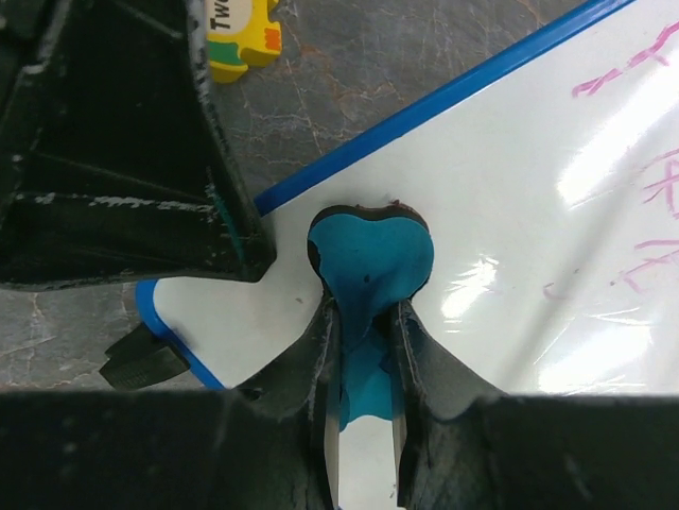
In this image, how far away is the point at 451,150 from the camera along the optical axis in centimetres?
13.6

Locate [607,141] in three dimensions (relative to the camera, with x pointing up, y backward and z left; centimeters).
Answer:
(3.5, -13.7, -8.4)

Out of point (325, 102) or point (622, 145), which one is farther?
point (325, 102)

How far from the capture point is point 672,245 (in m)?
0.150

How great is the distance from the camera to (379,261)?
0.132 meters

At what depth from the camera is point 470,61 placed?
282mm

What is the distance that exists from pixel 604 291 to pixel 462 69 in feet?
0.574

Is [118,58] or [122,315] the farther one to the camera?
[122,315]

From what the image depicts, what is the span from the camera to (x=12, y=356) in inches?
6.71

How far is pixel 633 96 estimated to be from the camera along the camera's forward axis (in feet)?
0.425

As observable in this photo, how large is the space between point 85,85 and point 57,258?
4.1 centimetres

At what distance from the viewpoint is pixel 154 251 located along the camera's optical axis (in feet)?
0.405

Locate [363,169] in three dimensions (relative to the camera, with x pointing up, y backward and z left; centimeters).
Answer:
(2.6, -13.8, -0.7)

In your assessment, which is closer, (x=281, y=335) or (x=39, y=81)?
(x=39, y=81)

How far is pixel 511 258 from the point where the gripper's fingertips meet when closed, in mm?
53

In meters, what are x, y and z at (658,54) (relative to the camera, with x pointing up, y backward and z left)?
(0.057, -0.123, -0.091)

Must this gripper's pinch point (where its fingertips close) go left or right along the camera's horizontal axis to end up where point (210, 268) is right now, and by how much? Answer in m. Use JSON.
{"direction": "left", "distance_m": 0.047}

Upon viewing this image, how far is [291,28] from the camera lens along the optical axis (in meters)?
0.219

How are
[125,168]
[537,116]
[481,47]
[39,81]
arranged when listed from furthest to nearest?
1. [481,47]
2. [537,116]
3. [125,168]
4. [39,81]

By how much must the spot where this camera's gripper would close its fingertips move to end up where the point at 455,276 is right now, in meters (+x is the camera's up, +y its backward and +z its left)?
(0.010, -0.009, -0.031)

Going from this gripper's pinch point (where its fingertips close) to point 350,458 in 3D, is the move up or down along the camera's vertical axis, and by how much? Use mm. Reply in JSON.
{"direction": "down", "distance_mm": 65}

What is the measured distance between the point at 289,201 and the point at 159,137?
0.049 meters

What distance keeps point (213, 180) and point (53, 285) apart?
43mm

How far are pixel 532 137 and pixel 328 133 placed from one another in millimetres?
118

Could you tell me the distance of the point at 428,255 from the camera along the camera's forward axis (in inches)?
5.18

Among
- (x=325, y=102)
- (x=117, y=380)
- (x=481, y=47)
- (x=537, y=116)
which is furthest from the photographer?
(x=481, y=47)

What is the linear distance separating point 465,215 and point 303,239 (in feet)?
0.174
